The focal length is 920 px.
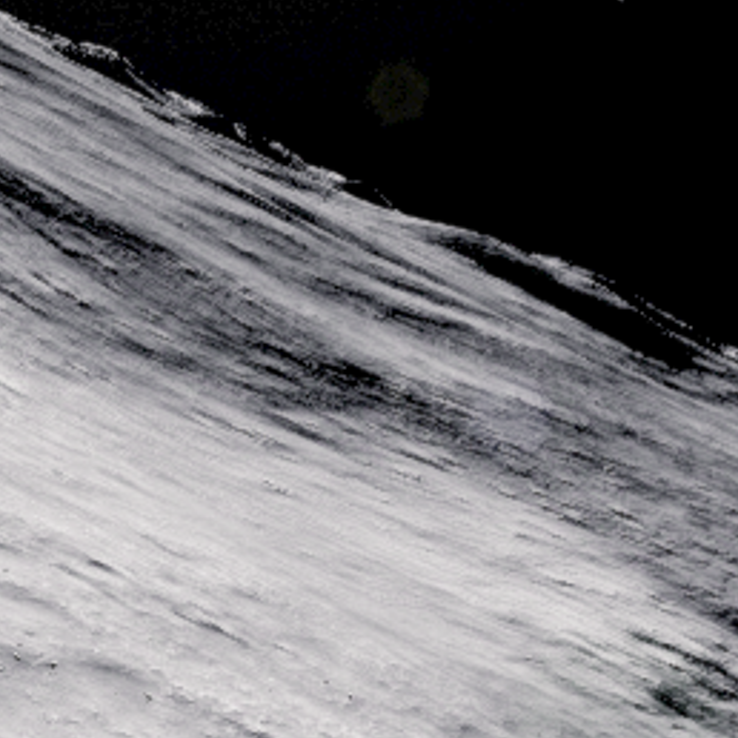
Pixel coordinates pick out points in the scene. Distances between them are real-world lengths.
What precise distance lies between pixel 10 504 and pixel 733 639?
2710 centimetres

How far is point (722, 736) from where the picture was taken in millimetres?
19458

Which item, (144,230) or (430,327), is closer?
(144,230)

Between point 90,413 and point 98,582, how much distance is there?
37.9 ft

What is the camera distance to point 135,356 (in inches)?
1202

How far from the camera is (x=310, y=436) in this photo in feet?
104

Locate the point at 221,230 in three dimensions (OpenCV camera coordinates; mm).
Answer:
(-10747, -10549, 68048)

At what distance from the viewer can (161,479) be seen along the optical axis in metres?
17.8

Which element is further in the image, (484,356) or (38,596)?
(484,356)

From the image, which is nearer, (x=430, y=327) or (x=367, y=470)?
(x=367, y=470)

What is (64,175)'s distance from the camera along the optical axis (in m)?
52.4

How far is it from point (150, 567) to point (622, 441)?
5379cm

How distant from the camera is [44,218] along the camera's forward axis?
133 feet

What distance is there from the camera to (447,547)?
2489 cm

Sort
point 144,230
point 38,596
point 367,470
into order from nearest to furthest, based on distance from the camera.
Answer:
point 38,596
point 367,470
point 144,230

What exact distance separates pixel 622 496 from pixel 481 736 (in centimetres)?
3560

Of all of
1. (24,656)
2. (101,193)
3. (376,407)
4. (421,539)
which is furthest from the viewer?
(101,193)

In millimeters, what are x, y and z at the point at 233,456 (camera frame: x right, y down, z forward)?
(-3385, 2063, 24372)

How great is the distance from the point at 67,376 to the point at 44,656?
1681cm

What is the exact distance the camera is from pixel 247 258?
61595mm

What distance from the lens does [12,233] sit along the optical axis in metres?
36.1

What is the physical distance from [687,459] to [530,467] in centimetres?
2714

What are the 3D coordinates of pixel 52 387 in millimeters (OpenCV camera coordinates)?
(-6976, 261, 21405)
